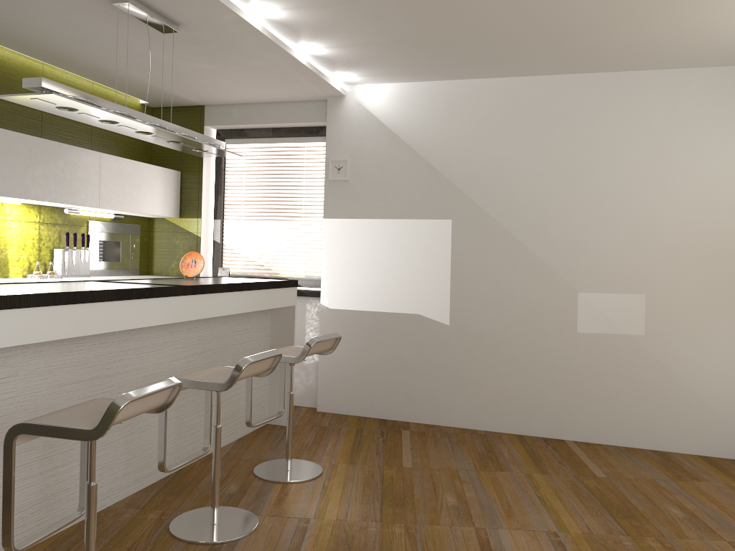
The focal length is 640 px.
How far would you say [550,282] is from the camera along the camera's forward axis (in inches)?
190

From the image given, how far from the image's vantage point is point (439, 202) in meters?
5.08

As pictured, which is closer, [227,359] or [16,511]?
[16,511]

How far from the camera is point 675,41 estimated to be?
13.2ft

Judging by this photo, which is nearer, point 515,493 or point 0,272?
point 515,493

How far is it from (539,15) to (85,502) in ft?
11.0

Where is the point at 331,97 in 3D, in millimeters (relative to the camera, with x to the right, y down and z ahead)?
(-298, -1491, 5343)

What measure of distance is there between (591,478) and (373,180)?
276 cm

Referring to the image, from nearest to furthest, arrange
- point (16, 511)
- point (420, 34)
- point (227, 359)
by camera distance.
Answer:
point (16, 511), point (420, 34), point (227, 359)

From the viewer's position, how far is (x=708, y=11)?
3528 mm

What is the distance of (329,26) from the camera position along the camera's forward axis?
156 inches

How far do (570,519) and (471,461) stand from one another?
969mm

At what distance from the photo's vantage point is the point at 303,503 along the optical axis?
3.40 m

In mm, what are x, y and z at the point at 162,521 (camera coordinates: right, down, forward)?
(-1001, 1201, 3109)

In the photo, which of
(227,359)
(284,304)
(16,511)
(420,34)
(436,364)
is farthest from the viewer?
(436,364)

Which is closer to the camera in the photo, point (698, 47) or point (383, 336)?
point (698, 47)

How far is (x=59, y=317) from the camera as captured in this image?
2.62m

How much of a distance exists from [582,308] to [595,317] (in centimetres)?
11

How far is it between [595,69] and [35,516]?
175 inches

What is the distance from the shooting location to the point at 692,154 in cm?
452

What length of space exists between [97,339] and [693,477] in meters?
3.66

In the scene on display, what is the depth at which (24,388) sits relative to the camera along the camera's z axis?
8.93 ft

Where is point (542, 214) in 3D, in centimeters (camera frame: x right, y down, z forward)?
(133, -46, 484)
